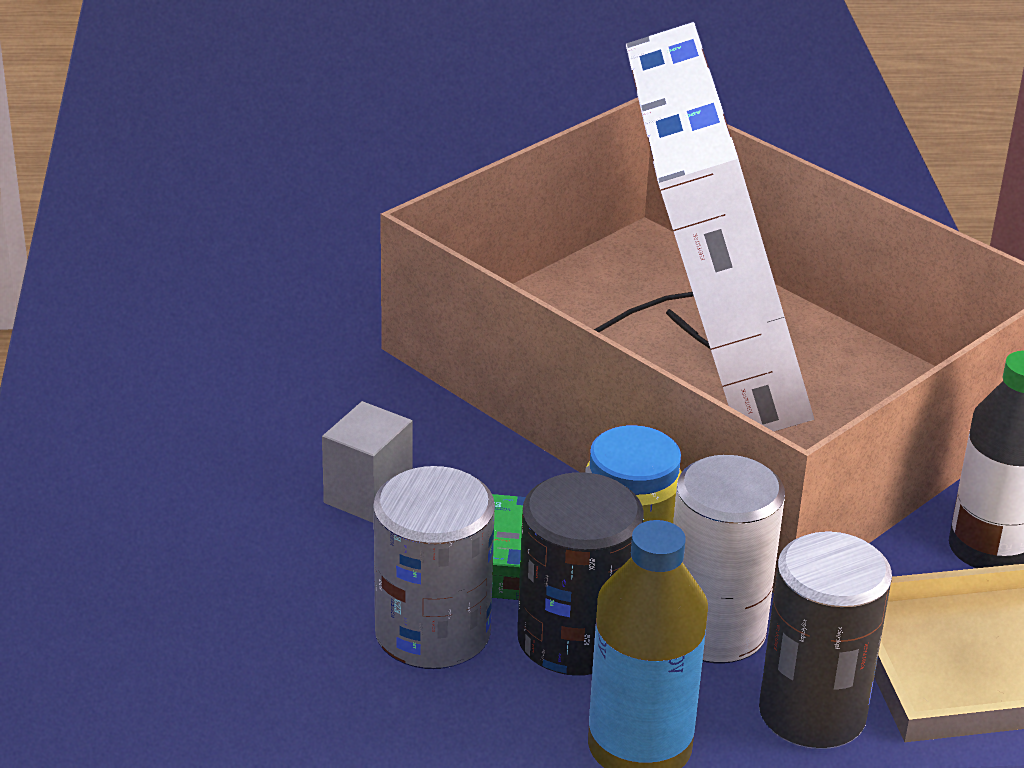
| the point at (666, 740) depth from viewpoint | 1.21 m |
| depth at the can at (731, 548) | 1.25 m |
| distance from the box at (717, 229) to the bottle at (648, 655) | 0.31 m |
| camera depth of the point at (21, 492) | 1.43 m |
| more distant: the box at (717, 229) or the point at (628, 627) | The box at (717, 229) |
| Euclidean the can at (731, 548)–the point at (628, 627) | 0.12 m |
